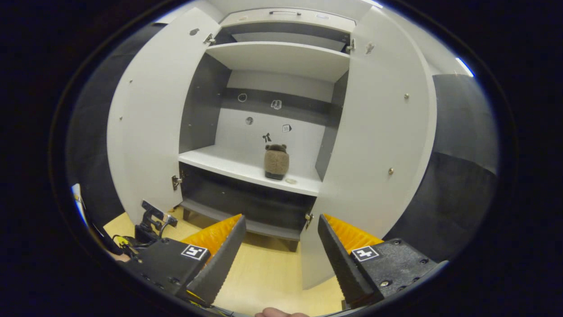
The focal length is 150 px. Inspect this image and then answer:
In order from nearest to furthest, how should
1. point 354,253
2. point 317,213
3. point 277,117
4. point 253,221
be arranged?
point 354,253, point 317,213, point 253,221, point 277,117

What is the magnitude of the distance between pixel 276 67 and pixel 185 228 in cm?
86.9

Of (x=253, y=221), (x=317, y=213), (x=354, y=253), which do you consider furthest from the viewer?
(x=253, y=221)

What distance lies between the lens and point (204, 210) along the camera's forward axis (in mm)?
448

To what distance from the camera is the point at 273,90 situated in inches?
23.80

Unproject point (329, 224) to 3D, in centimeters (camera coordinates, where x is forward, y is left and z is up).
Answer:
(11.9, -4.5, -7.0)

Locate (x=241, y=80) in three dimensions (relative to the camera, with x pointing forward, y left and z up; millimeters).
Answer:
(598, 196, 437)

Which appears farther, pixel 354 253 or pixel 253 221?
pixel 253 221

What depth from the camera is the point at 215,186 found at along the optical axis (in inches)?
24.71

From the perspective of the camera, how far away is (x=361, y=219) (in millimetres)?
176

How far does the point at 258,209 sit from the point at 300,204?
0.21m

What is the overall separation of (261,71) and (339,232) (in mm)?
742

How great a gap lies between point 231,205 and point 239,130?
38.9 centimetres

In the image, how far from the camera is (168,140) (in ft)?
1.13

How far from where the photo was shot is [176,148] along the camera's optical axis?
0.39 m

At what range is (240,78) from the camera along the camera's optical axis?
23.46 inches

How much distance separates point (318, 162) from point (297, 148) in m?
0.13

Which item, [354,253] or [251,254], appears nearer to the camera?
[354,253]

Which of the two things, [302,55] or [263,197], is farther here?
[263,197]

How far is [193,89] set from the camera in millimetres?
390

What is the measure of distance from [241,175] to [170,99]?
0.35 m

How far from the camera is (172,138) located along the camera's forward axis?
0.36 m

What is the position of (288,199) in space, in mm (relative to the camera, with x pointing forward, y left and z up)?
(668, -31, -223)
